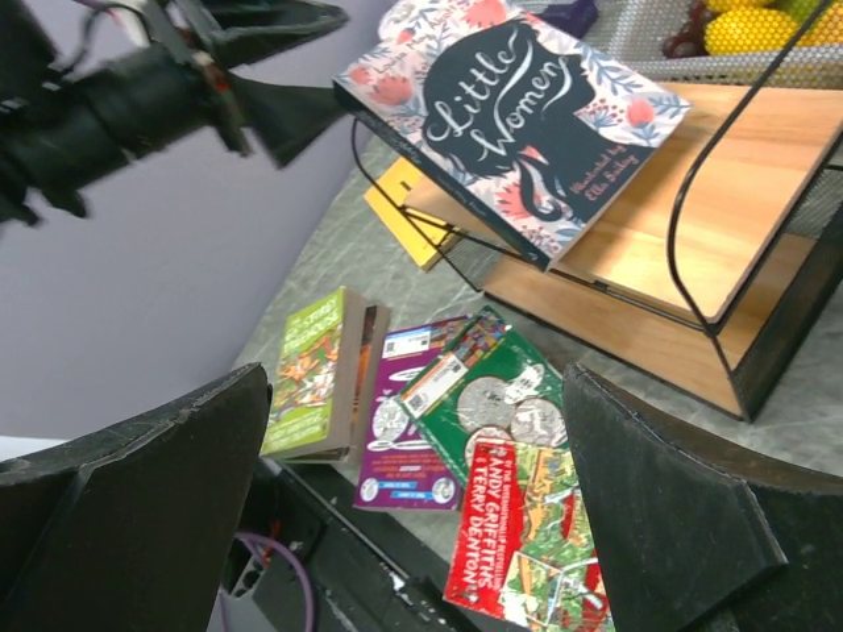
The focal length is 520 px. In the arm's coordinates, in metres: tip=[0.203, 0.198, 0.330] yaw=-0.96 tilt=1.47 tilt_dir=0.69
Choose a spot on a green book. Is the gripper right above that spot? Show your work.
Green book: pixel (490, 387)
Going straight down, the gripper lands at: (686, 537)
Error right in the picture ≈ -0.125 m
Error up in the picture ≈ 0.132 m
Picture right, in the arm's axes = (cos(yaw), sin(yaw)) = (cos(-0.96), sin(-0.96)) = (0.574, -0.819)
Picture up, in the arm's axes = (-sin(yaw), cos(yaw)) = (0.819, 0.574)
Move = error right × picture right + error up × picture up = -0.125 × (0.574, -0.819) + 0.132 × (0.819, 0.574) = (0.036, 0.178) m
Goal = tip + move = (0.203, 0.198) + (0.036, 0.178) = (0.239, 0.376) m
Distance to move = √(0.036² + 0.178²) = 0.182 m
Lined up (within 0.02 m)? 0.182 ≥ 0.02, so no
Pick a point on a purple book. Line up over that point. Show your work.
Purple book: pixel (402, 473)
Going straight down, the gripper lands at: (686, 537)
Error right in the picture ≈ -0.240 m
Error up in the picture ≈ 0.076 m
Picture right, in the arm's axes = (cos(yaw), sin(yaw)) = (cos(-0.96), sin(-0.96)) = (0.574, -0.819)
Picture up, in the arm's axes = (-sin(yaw), cos(yaw)) = (0.819, 0.574)
Move = error right × picture right + error up × picture up = -0.240 × (0.574, -0.819) + 0.076 × (0.819, 0.574) = (-0.076, 0.240) m
Goal = tip + move = (0.203, 0.198) + (-0.076, 0.240) = (0.127, 0.438) m
Distance to move = √((-0.076)² + 0.240²) = 0.252 m
Lined up already (within 0.02 m)? 0.252 ≥ 0.02, so no
